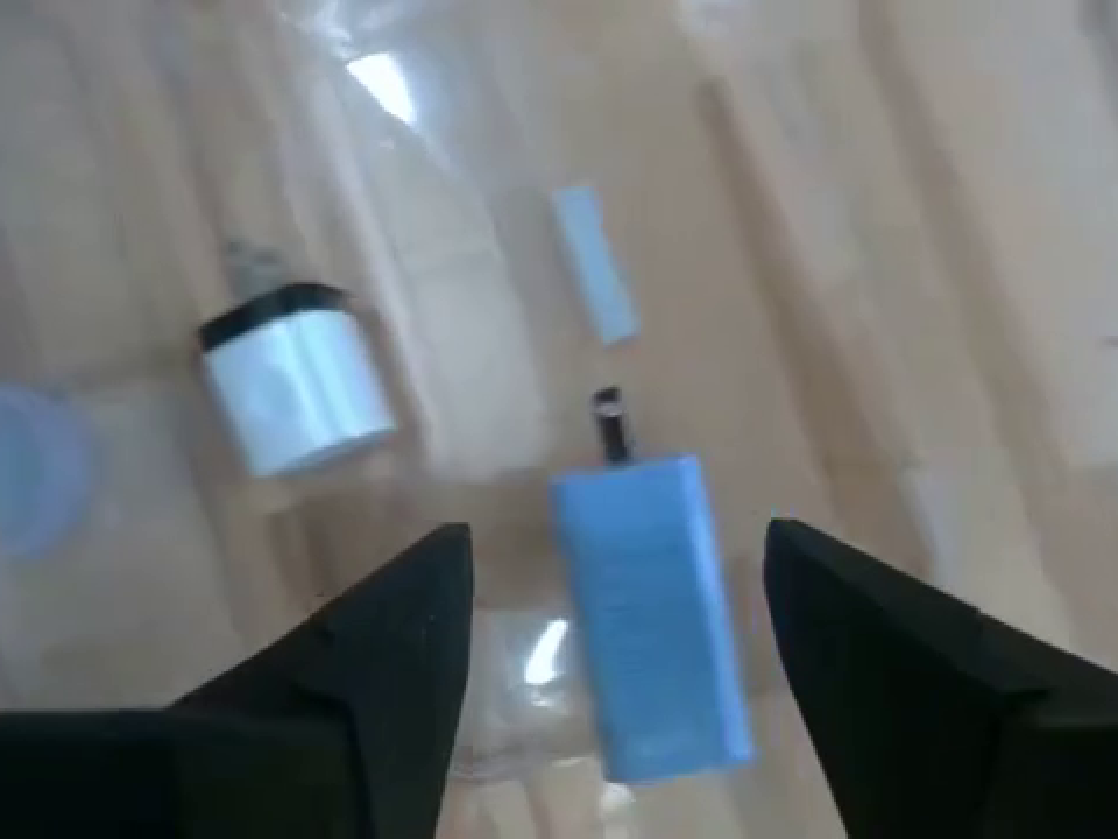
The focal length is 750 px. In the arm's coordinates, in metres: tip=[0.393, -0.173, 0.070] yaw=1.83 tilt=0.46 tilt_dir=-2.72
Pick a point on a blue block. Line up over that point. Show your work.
Blue block: at (637, 537)
Spot straight below the gripper: (633, 537)
Offset right in the image ≈ 0.001 m
Offset up in the image ≈ 0.000 m
Image right, in the arm's axes = (cos(yaw), sin(yaw)) = (cos(1.83), sin(1.83)) = (-0.256, 0.967)
Image up, in the arm's axes = (-sin(yaw), cos(yaw)) = (-0.967, -0.256)
Move = offset right × image right + offset up × image up = 0.001 × (-0.256, 0.967) + 0.000 × (-0.967, -0.256) = (0.000, 0.001) m
Goal = tip + move = (0.393, -0.173) + (0.000, 0.001) = (0.393, -0.172) m
Distance to move = √(0.000² + 0.001²) = 0.001 m
Lined up before moving (within 0.02 m)? 0.001 < 0.02, so yes
